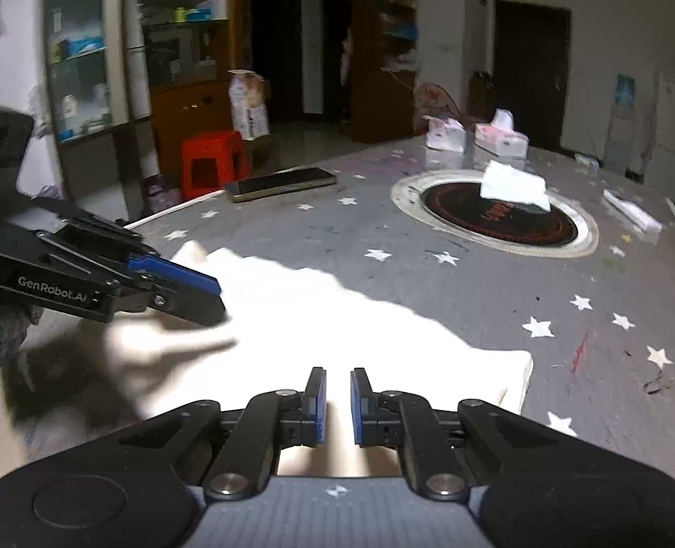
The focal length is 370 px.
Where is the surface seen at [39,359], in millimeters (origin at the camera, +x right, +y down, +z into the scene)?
(-246, 68, 223)

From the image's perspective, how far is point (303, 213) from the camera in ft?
1.482

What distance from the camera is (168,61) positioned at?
1876 millimetres

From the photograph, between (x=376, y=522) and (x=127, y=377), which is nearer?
(x=376, y=522)

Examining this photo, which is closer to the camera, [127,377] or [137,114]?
[127,377]

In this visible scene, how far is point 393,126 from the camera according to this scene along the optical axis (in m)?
3.936

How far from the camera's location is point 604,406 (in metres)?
0.190

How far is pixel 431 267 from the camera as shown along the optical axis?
0.341 metres

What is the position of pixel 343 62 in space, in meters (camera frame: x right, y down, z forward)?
(0.066, -2.421, 3.708)

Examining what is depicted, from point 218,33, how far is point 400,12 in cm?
237.5

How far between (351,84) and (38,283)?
4.165 meters

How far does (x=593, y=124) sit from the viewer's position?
3495 mm

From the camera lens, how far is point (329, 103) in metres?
4.585

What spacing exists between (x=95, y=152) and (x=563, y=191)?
1.990m

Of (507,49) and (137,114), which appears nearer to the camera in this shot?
(137,114)

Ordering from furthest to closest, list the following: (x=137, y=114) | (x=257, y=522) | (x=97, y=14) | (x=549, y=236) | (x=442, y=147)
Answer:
(x=137, y=114), (x=97, y=14), (x=442, y=147), (x=549, y=236), (x=257, y=522)

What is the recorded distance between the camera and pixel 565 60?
3.392m

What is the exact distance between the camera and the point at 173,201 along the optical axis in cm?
181.2

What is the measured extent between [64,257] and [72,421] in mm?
120

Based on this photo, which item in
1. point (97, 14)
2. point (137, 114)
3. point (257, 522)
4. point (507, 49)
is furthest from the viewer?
point (507, 49)

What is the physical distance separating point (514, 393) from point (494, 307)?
114 millimetres

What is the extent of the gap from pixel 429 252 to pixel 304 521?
34.0 cm

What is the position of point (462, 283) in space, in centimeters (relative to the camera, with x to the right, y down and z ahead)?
(11.2, 0.8, 31.9)
